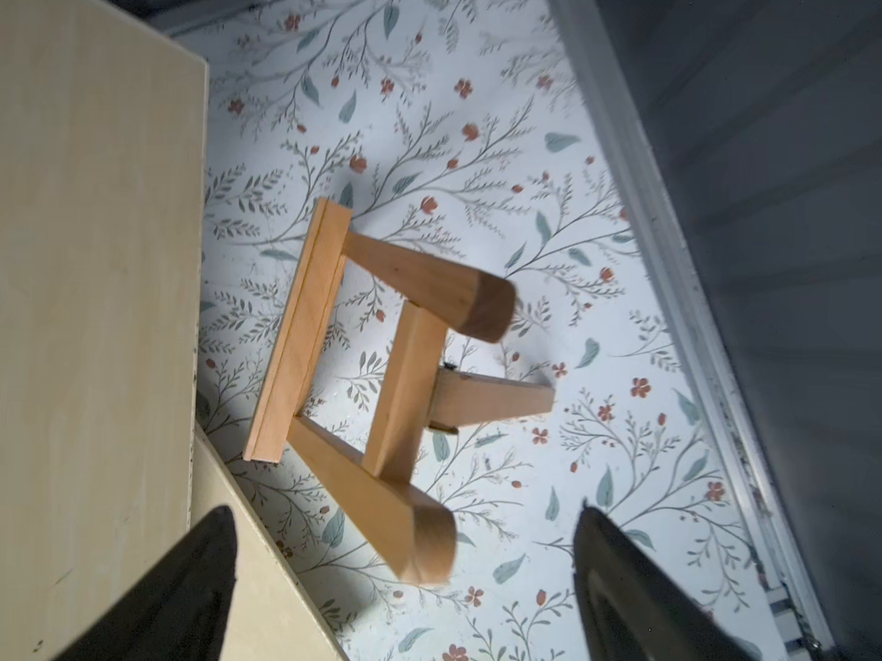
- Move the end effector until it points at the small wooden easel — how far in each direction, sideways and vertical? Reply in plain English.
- Go 1.3 centimeters right and 3.0 centimeters up.
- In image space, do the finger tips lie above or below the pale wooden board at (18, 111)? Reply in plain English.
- The finger tips appear below the pale wooden board at (18, 111) in the frame.
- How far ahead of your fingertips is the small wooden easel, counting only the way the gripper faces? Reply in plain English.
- 5.1 centimeters.
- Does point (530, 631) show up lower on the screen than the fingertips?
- Yes.
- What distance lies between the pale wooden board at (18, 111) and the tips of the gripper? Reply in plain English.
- The fingertips are 19.6 centimeters from the pale wooden board at (18, 111).
